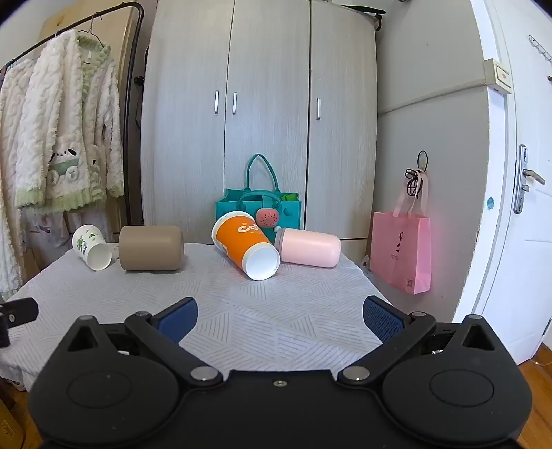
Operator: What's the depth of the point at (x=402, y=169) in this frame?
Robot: 96.3cm
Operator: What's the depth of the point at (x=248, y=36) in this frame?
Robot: 82.6cm
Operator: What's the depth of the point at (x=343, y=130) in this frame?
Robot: 104.9cm
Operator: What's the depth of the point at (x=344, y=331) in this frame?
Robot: 27.4cm
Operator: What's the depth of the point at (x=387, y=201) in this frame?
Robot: 109.2cm
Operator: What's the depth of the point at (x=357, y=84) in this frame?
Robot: 99.5cm
